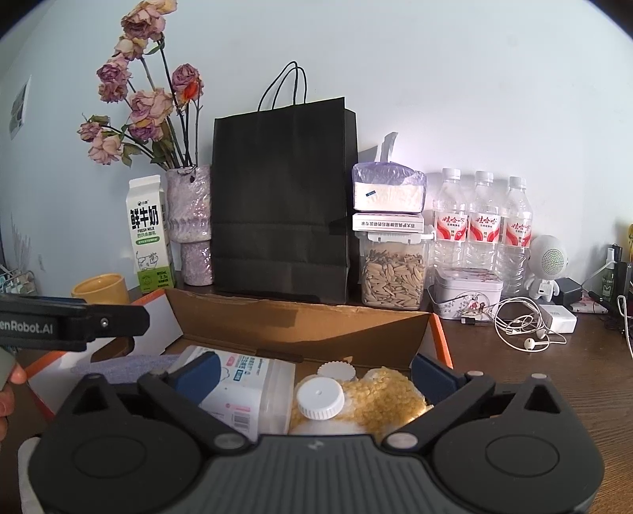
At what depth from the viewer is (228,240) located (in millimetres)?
515

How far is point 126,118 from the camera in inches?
24.27

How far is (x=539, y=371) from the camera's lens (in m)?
0.27

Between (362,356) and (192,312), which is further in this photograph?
(192,312)

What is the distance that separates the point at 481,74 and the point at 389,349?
516 millimetres

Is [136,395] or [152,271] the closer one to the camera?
[136,395]

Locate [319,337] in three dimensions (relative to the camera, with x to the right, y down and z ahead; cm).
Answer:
(0.2, 5.6, 30.8)

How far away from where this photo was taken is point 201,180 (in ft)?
1.62

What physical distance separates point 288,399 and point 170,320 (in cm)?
25.1

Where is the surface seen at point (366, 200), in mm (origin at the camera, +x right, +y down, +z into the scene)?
(68, -118, 394)

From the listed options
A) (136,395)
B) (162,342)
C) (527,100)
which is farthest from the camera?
(527,100)

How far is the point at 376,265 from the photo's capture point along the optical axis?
43.7cm

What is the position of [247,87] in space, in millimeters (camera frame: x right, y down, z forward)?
(-146, -414, 504)

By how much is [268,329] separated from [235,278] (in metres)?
0.24

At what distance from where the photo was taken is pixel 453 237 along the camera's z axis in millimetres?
450

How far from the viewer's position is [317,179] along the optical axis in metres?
0.43

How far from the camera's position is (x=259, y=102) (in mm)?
509

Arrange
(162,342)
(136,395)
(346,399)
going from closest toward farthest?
(136,395) < (346,399) < (162,342)

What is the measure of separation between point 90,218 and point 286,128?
832 mm

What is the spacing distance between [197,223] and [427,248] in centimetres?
40.9

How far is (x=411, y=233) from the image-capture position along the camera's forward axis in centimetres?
39.1

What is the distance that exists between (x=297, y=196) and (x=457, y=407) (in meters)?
0.43

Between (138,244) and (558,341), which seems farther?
(138,244)
